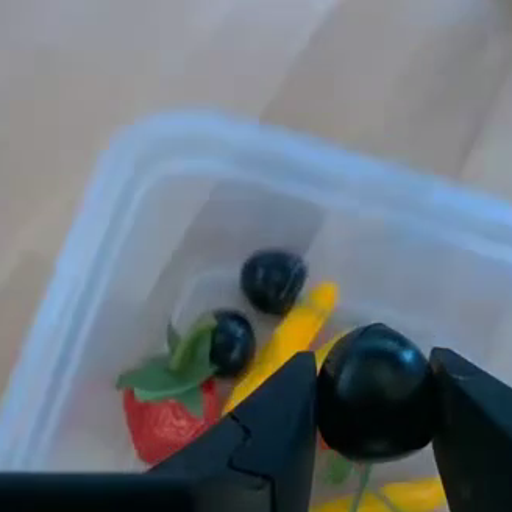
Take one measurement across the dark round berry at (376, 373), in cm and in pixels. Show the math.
Actual size ≈ 2.5 cm
Endpoints: (376, 323), (376, 461)
Size in pixels = 461 − 323 = 138 px
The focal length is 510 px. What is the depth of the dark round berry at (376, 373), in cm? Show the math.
Distance from the camera = focal length × actual size ÷ size in pixels = 510 × 2.5 ÷ 138 = 9.2 cm
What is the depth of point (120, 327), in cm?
18.1
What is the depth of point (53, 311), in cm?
17.8
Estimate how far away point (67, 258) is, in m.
0.184
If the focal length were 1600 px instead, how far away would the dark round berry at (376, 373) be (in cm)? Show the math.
Distance from the camera = focal length × actual size ÷ size in pixels = 1600 × 2.5 ÷ 138 = 29.0 cm
